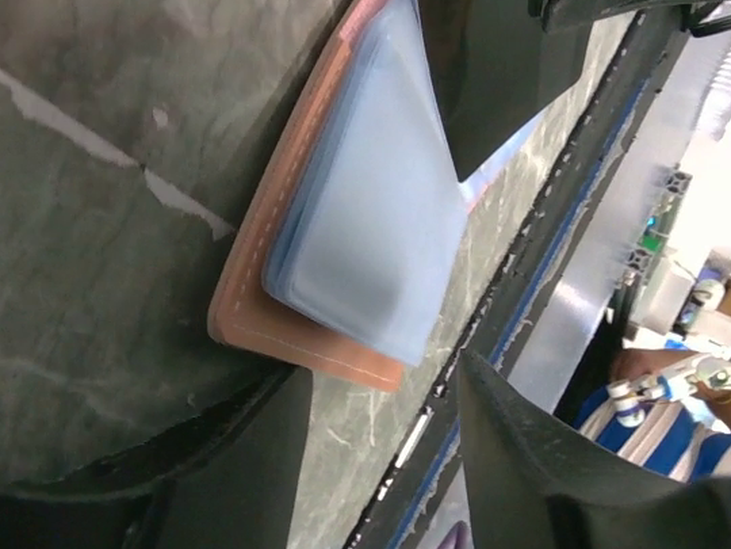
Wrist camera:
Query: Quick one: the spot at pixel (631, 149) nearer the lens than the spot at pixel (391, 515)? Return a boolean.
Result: False
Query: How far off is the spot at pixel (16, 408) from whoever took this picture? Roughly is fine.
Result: Looks like 9 cm.
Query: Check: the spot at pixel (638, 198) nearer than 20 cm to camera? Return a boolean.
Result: False
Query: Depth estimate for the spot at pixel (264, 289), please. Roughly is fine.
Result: Approximately 11 cm.
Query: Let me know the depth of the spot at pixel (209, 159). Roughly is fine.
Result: 10 cm from the camera.
